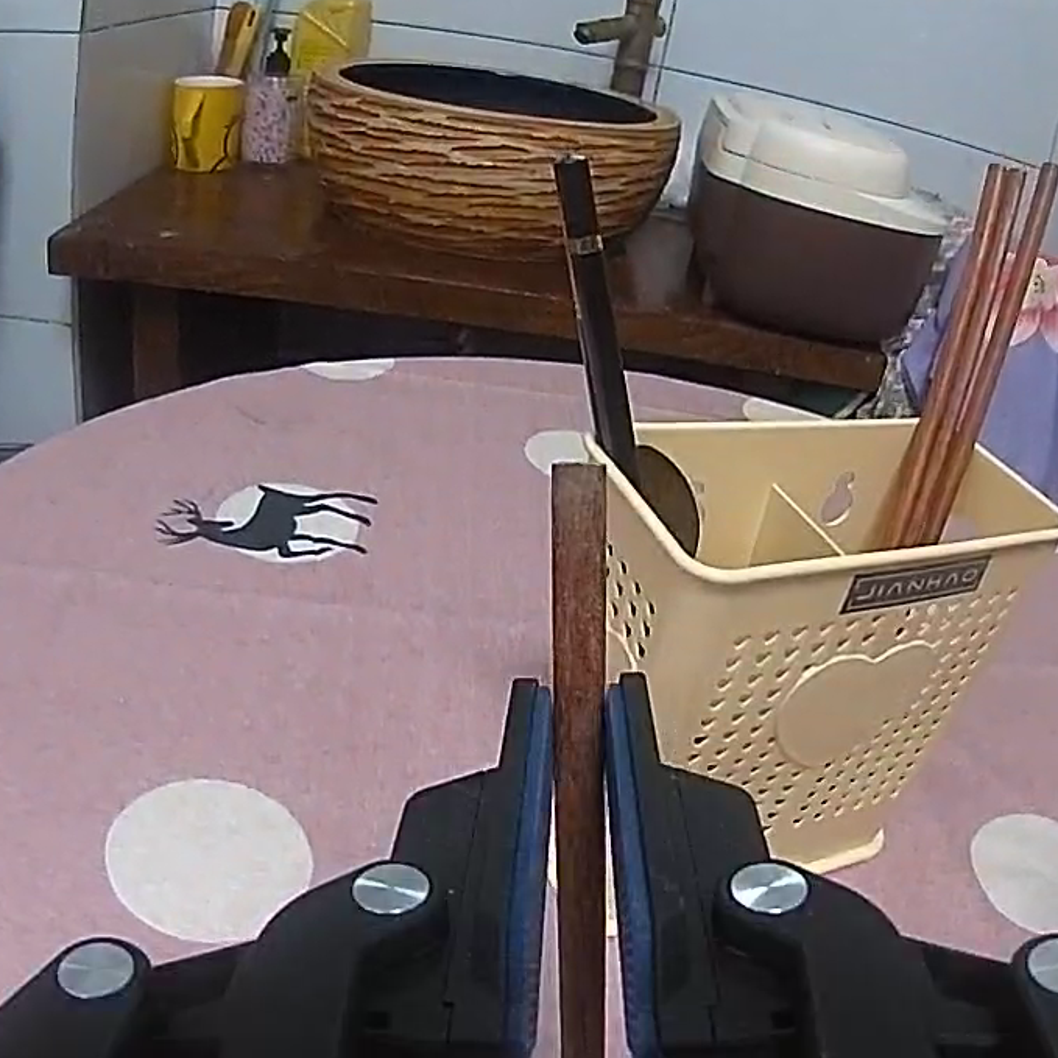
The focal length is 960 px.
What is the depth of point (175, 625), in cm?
37.6
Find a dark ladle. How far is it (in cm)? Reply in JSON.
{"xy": [616, 424], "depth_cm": 24.7}
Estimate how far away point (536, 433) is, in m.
0.589
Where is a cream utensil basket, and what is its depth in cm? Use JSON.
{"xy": [806, 670], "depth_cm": 24.5}
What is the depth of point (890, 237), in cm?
77.9
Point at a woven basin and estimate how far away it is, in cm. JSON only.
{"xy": [424, 150], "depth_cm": 79.6}
